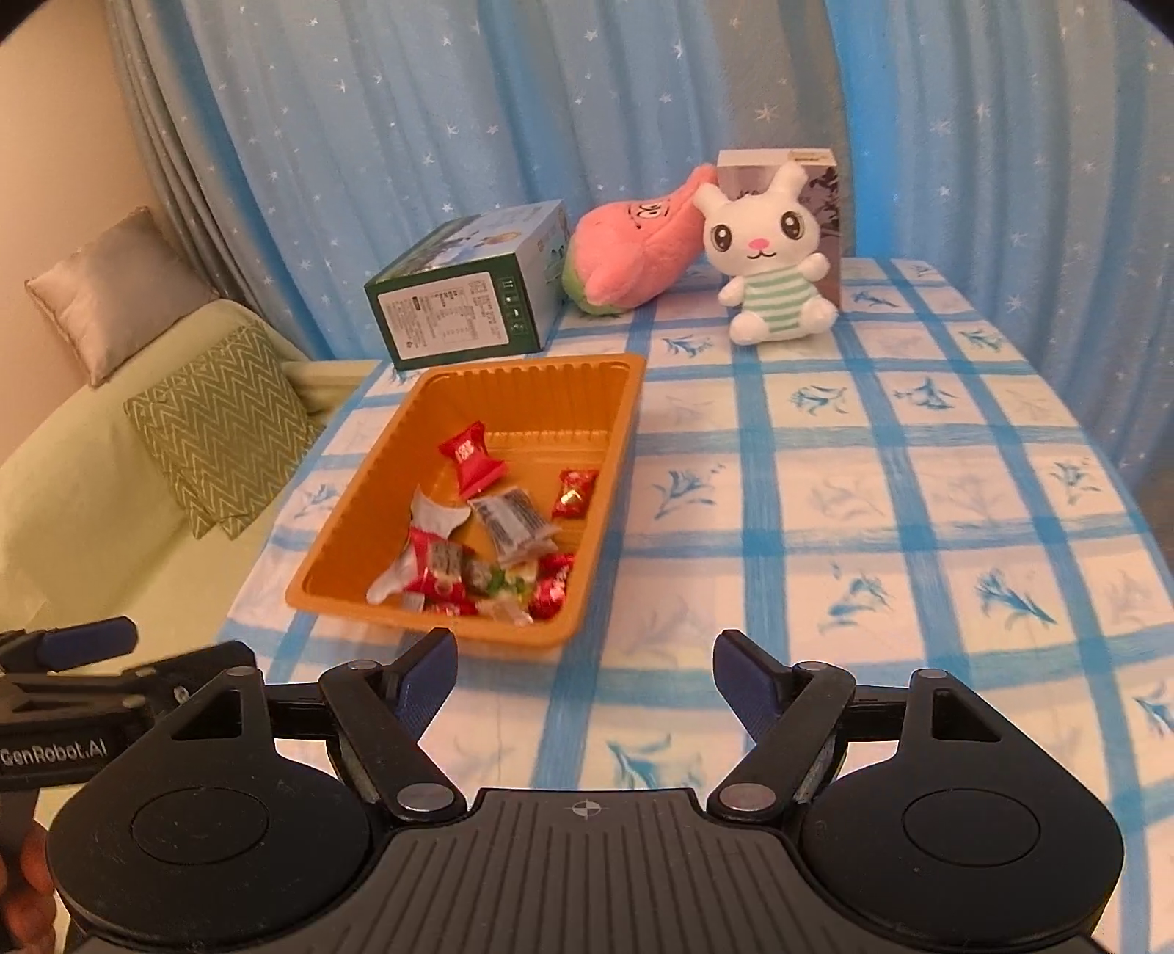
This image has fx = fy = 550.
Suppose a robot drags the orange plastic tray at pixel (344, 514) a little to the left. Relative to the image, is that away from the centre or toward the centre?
away from the centre
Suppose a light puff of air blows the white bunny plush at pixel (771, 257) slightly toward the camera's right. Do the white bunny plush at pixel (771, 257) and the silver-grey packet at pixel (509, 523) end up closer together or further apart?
further apart
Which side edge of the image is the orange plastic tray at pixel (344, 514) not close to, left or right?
right
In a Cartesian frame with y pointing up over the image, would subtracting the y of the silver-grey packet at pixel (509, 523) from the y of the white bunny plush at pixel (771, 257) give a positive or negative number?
positive
